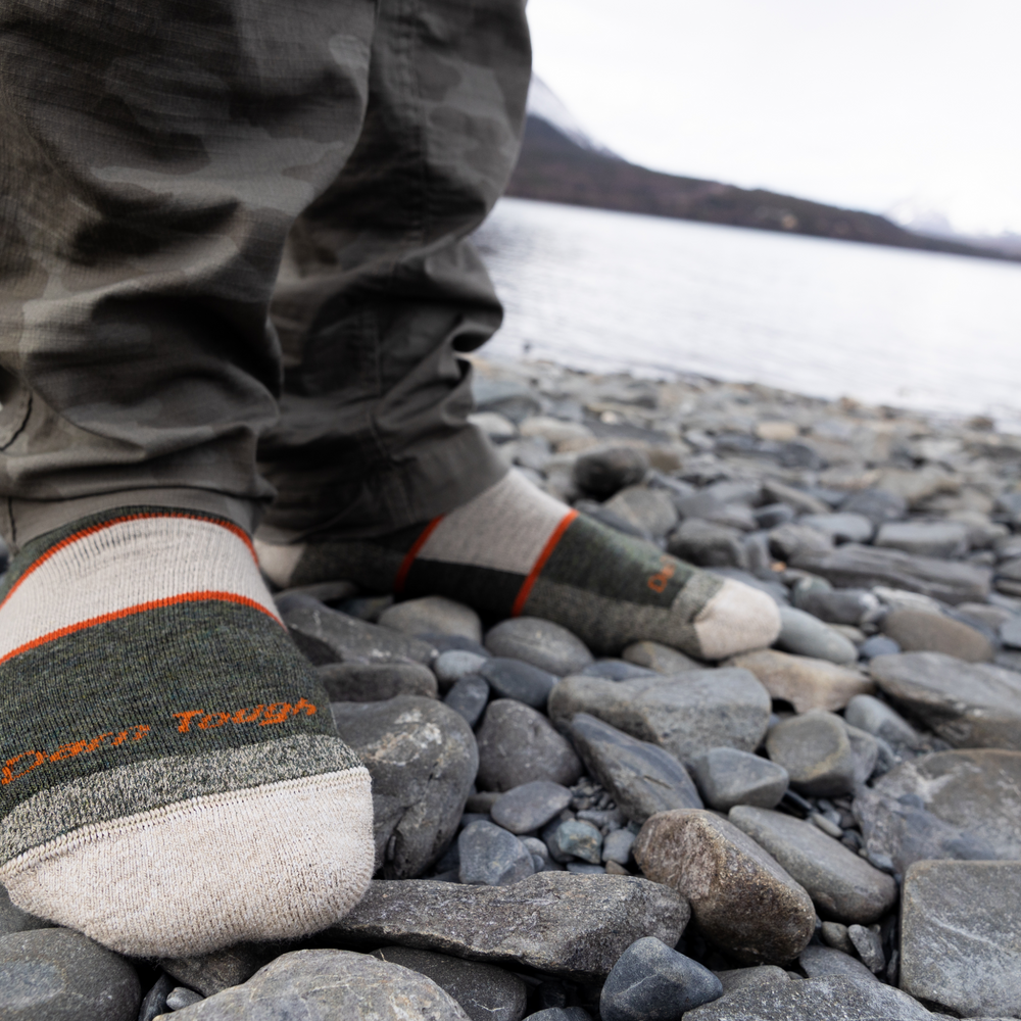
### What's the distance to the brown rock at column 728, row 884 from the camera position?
~400 mm.

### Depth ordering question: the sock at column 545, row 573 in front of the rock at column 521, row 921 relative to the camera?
No.

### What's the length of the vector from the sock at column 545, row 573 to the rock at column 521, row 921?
~220 mm.

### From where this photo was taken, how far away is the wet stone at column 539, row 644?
~562 mm.

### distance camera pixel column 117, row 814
~375 mm.

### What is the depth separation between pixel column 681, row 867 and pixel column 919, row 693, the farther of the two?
~140 mm.

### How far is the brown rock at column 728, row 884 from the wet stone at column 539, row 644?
~182 mm.

